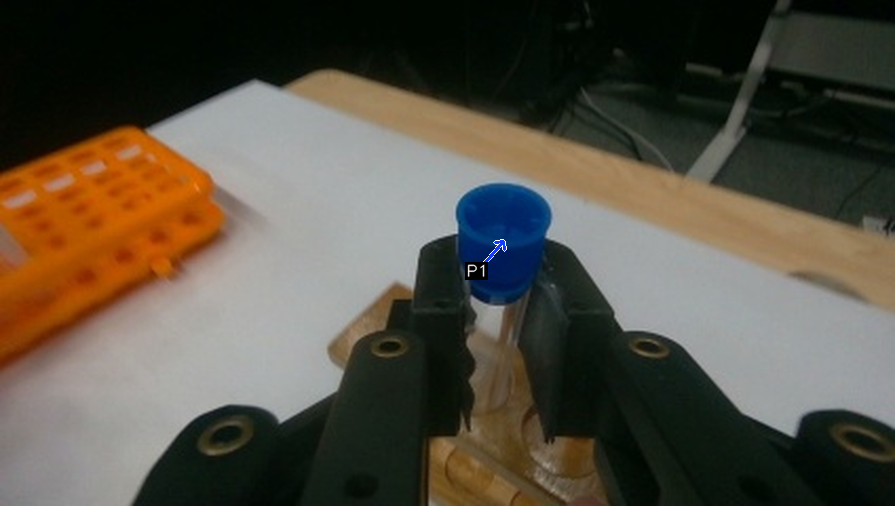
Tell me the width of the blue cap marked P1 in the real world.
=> 14 millimeters.
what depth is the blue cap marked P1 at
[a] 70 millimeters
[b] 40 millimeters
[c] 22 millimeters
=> [a]
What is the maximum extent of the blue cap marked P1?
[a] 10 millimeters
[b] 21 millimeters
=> [b]
